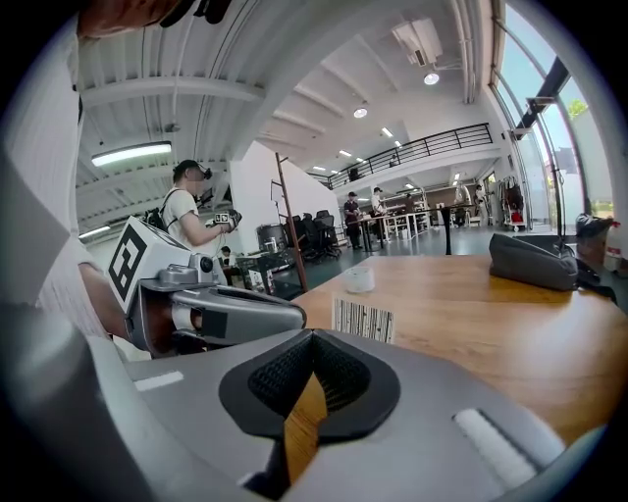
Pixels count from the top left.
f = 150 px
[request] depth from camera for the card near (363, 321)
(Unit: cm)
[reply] Close to 16 centimetres.
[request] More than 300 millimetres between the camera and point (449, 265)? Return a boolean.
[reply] true
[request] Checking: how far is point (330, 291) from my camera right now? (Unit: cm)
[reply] I'd estimate 55 centimetres.
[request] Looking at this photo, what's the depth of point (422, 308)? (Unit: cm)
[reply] I'd estimate 31 centimetres.
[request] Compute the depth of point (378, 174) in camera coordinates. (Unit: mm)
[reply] That's 4986 millimetres.
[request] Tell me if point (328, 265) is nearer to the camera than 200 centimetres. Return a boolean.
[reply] false
